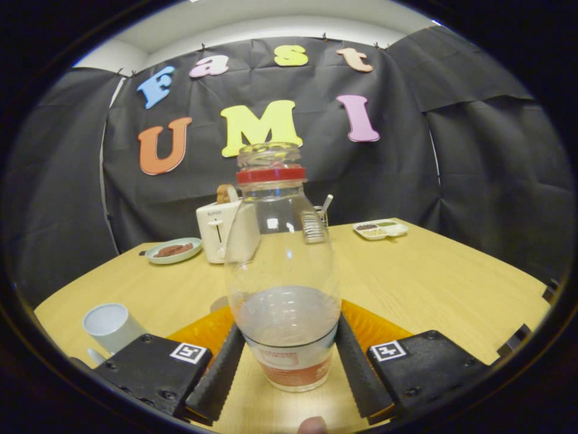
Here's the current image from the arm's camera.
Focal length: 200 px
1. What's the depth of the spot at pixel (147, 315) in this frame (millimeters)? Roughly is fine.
238 mm or so.
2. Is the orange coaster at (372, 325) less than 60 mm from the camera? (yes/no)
No
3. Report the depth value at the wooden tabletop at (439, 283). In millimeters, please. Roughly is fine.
Approximately 243 mm.
